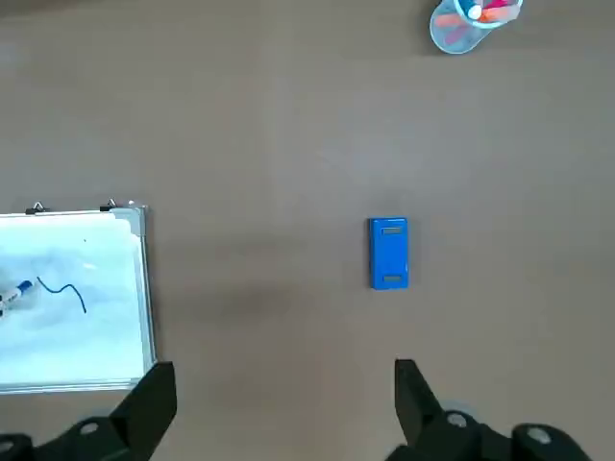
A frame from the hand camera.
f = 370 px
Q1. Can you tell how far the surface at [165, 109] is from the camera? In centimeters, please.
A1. 56.6 centimetres

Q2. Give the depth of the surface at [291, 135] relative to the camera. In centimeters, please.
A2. 56.7 centimetres

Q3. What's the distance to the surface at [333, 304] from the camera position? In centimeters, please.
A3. 59.4 centimetres

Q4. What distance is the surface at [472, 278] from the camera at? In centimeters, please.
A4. 58.6 centimetres

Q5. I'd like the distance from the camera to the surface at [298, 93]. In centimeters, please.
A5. 56.0 centimetres

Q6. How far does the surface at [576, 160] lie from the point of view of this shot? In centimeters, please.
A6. 56.4 centimetres

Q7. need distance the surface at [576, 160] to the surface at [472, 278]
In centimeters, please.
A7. 23.7 centimetres

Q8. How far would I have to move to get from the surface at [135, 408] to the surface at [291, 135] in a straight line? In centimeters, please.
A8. 50.0 centimetres

